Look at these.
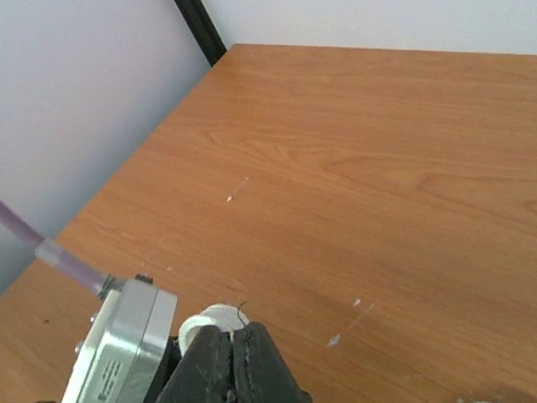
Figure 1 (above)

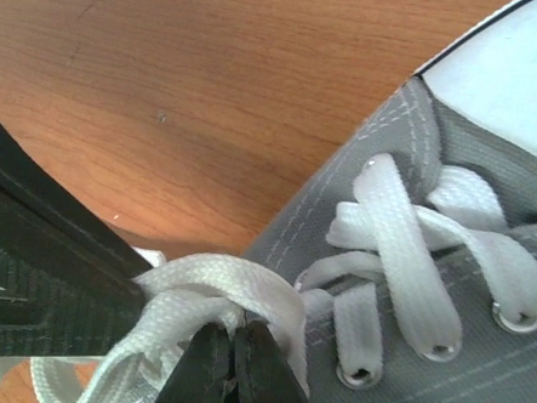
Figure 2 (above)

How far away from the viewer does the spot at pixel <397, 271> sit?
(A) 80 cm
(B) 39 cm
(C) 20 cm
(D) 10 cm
D
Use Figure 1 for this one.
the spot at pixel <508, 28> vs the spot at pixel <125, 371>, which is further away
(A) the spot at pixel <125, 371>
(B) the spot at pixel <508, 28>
B
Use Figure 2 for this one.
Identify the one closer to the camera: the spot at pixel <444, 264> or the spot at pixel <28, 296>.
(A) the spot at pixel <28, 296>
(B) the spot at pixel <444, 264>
A
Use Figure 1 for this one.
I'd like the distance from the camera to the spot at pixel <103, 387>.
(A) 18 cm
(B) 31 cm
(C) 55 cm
A
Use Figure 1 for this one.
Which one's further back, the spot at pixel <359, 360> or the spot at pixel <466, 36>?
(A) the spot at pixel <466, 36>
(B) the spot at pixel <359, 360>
A
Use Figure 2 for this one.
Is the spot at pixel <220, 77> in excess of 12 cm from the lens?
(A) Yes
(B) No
A
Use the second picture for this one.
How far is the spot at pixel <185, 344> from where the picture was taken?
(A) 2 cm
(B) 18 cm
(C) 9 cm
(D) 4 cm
C
